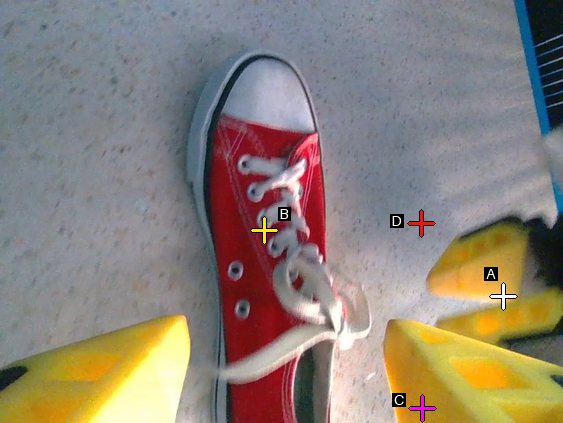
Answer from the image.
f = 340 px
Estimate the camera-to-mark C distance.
about 6.9 cm
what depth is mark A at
about 22.1 cm
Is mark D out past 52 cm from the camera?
nope
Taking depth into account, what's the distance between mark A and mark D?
about 12.9 cm
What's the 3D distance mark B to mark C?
about 12.6 cm
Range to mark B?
about 18.6 cm
